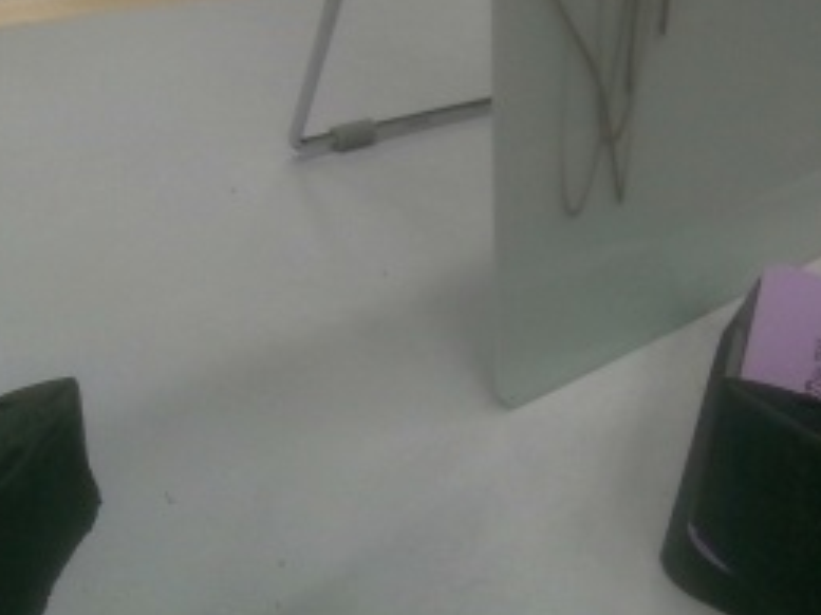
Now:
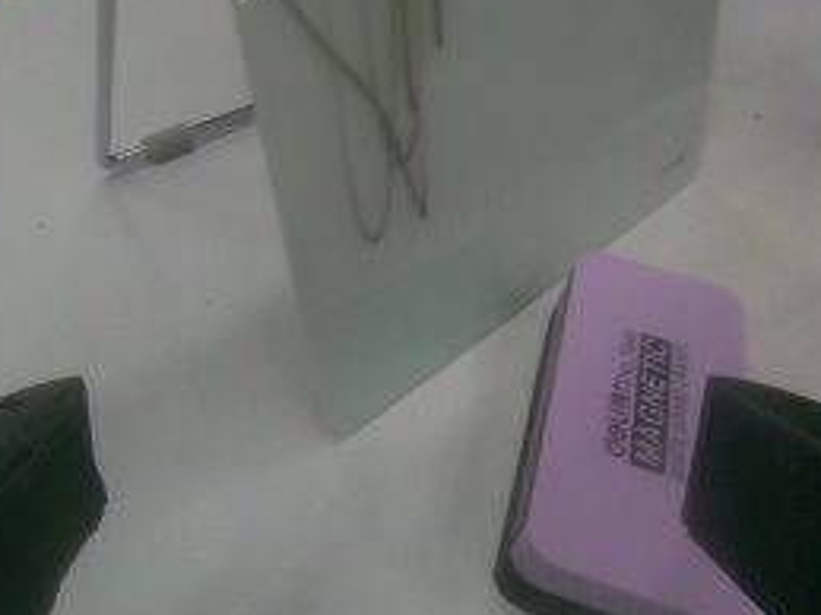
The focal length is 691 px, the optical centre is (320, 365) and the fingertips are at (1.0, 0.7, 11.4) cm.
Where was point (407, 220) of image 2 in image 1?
[605, 200]
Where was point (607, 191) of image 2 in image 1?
[794, 216]
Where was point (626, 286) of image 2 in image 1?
[818, 301]
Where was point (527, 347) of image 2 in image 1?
[699, 354]
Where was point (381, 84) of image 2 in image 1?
[605, 60]
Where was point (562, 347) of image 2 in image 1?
[748, 346]
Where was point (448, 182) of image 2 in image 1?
[648, 169]
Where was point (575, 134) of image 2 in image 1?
[772, 150]
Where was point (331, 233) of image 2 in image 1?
[536, 200]
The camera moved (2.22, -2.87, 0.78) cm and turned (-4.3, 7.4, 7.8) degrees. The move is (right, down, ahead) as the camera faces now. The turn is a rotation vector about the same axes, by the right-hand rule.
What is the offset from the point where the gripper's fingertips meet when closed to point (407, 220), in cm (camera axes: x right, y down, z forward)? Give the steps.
In image 1: (605, 200)
Lens distortion: small
With the camera's turn undone = (605, 200) rotated by (4.3, -7.4, -7.8) degrees = (483, 121)
Shift in y = 121 - 220 = -99 px
Pixels from centre = 121 - 365 = -244 px
Depth = (focal length · move down - pixels from centre · move ahead) / shift = (691 · (-2.87) - (-244) · 0.78) / (-99) = (-1983.17 - (-190.32)) / (-99) = -1792.85 / (-99) = 18.1 cm
Right of the camera = (x - centre x) · depth / focal length = (407 - 320) · 18.1 / 691 = 2.3 cm
Down from the camera = (y - centre y) · depth / focal length = (220 - 365) · 18.1 / 691 = -3.8 cm
Offset = (right, down, depth) - fingertips = (2.3, -3.8, 18.1) - (1.0, 0.7, 11.4) = (1.3, -4.5, 6.7) cm
Between the fingers? no
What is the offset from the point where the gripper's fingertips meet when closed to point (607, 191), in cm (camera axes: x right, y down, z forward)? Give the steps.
In image 1: (794, 216)
Lens distortion: small
With the camera's turn undone = (794, 216) rotated by (4.3, -7.4, -7.8) degrees = (656, 120)
Shift in y = 120 - 191 = -71 px
Pixels from centre = 120 - 365 = -245 px
Depth = (focal length · move down - pixels from centre · move ahead) / shift = (691 · (-2.87) - (-245) · 0.78) / (-71) = (-1983.17 - (-191.1)) / (-71) = -1792.07 / (-71) = 25.2 cm
Right of the camera = (x - centre x) · depth / focal length = (607 - 320) · 25.2 / 691 = 10.5 cm
Down from the camera = (y - centre y) · depth / focal length = (191 - 365) · 25.2 / 691 = -6.3 cm
Offset = (right, down, depth) - fingertips = (10.5, -6.3, 25.2) - (1.0, 0.7, 11.4) = (9.5, -7.0, 13.8) cm
Between the fingers? no
